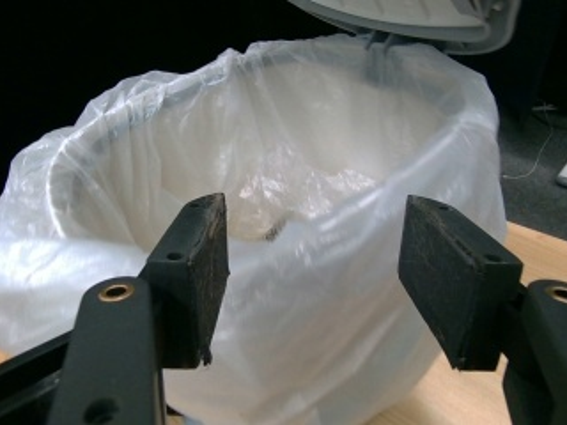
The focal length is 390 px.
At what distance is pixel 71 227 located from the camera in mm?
166

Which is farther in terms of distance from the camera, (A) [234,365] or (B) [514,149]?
(B) [514,149]

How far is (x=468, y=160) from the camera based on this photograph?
154mm

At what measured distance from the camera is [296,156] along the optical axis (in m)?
0.31

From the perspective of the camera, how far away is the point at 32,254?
0.13 metres

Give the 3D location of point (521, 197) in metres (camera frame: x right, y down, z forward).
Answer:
(0.826, -0.052, 1.328)

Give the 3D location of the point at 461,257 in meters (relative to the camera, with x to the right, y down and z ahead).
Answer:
(0.035, 0.009, 0.076)

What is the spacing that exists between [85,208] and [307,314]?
0.14m

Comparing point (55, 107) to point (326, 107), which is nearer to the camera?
point (326, 107)

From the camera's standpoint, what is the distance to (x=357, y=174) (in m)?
0.28

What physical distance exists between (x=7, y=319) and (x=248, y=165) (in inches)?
7.72

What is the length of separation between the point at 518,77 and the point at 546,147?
299 millimetres

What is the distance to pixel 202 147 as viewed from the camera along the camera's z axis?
283 mm

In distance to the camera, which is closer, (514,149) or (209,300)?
(209,300)

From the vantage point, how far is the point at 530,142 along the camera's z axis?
153.6 centimetres

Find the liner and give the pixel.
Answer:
(280, 231)

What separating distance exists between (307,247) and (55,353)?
78 millimetres

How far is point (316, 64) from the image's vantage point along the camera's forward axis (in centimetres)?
27.4
